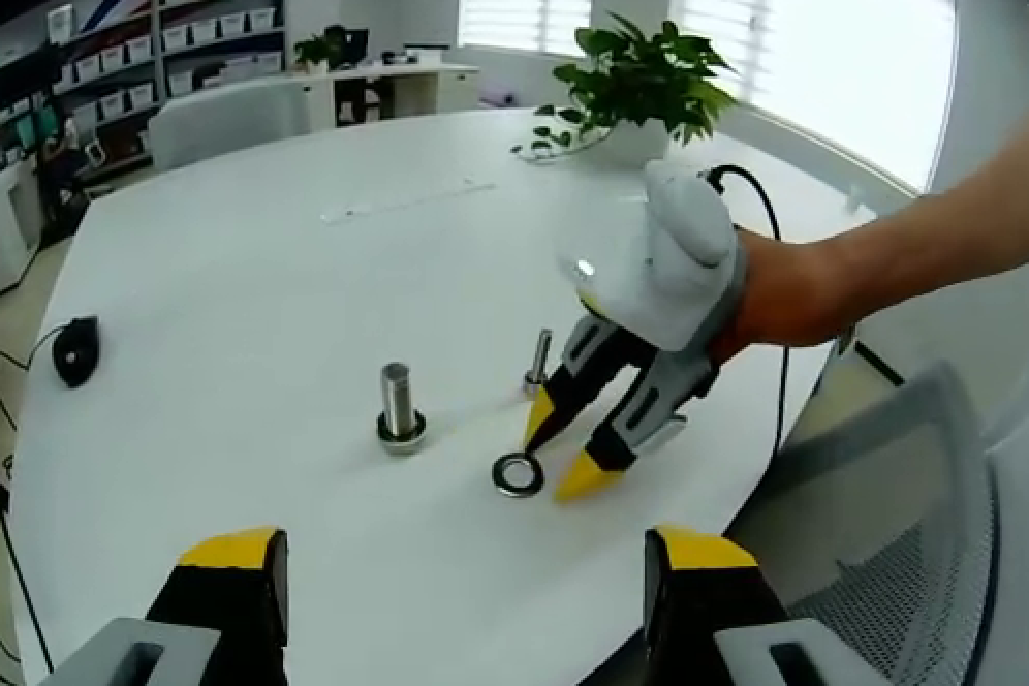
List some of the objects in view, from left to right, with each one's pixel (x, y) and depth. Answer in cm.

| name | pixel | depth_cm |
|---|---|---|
| white storage bin | [176, 36] | 268.3 |
| white storage bin | [230, 25] | 292.3 |
| green potted plant | [633, 91] | 75.3 |

